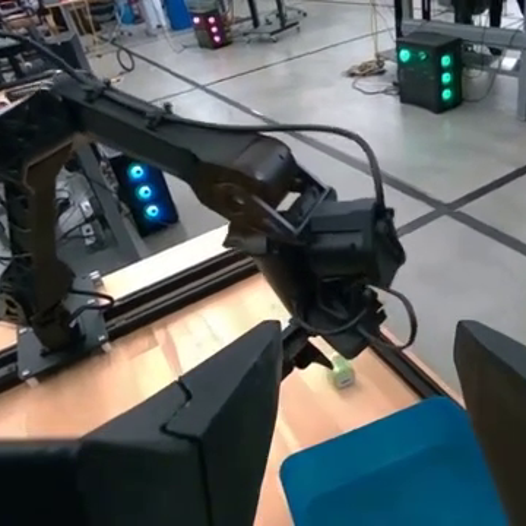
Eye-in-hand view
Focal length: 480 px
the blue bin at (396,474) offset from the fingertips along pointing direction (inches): 11.3
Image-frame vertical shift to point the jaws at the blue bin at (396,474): down
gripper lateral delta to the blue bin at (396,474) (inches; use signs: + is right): 2.3
